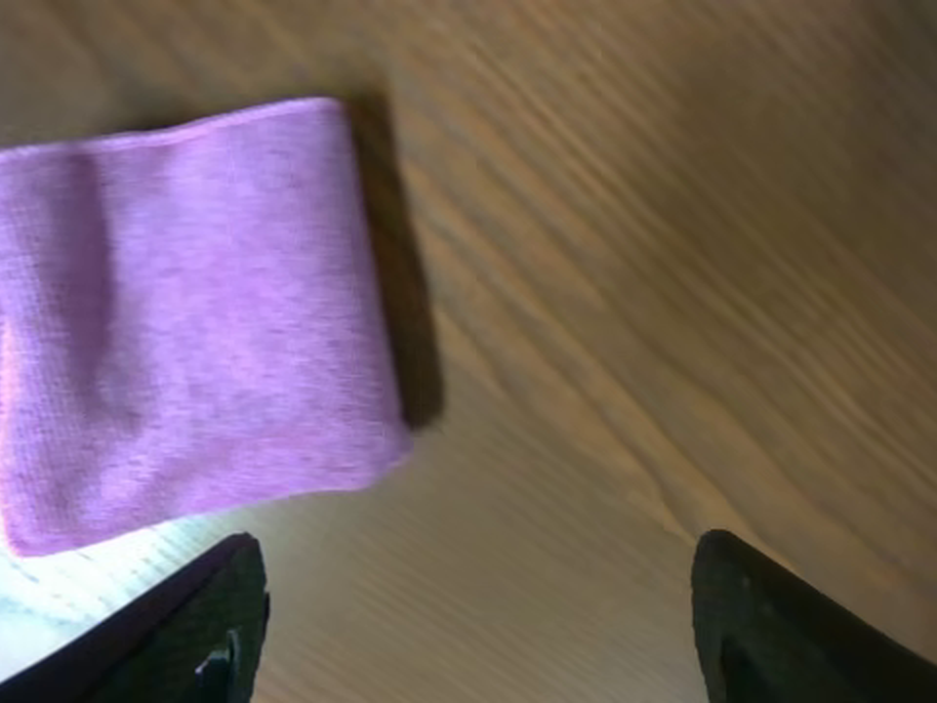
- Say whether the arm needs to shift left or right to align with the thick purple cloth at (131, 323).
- left
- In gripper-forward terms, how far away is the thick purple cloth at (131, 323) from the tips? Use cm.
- roughly 10.8 cm
